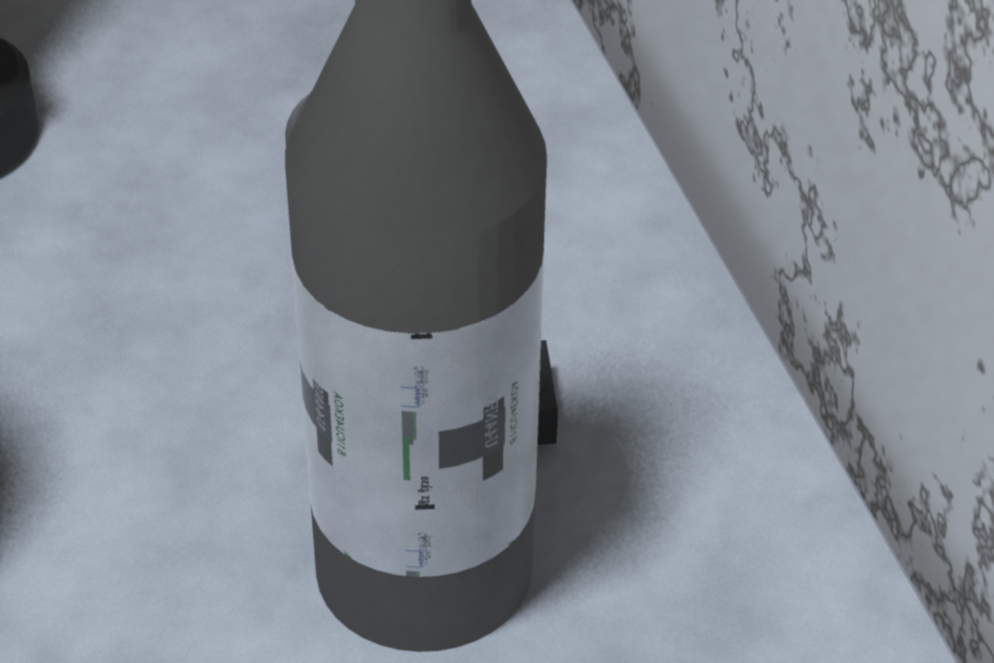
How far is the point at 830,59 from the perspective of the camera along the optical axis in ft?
2.483

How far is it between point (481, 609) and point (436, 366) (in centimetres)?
12.2

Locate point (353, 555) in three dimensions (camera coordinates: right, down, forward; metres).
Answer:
(-0.047, 0.073, 0.692)

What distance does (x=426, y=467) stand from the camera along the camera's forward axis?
653 mm

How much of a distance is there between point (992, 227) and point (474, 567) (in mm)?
198

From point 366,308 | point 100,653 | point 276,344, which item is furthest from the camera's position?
point 276,344

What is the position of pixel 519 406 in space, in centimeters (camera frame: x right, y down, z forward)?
(0.7, 2.3, 65.7)

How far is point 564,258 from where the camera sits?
860 mm

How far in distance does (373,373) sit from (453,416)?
0.029m

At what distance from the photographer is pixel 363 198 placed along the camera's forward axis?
23.05 inches

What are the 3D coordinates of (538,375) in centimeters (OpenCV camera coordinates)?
(1.3, 1.4, 67.0)

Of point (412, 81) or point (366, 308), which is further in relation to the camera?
point (366, 308)

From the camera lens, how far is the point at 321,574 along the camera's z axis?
2.374 ft

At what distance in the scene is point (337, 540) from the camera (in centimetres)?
69.4

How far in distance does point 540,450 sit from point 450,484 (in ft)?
0.420

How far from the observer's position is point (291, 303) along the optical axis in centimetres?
83.9

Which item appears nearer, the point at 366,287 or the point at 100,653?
the point at 366,287

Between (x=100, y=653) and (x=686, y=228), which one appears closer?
(x=100, y=653)

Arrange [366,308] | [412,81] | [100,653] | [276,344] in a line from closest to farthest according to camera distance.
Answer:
[412,81]
[366,308]
[100,653]
[276,344]

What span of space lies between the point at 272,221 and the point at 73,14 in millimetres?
176

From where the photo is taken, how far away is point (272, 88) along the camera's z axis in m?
0.938

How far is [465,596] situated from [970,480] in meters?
0.175

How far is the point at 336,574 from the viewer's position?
70.8 cm
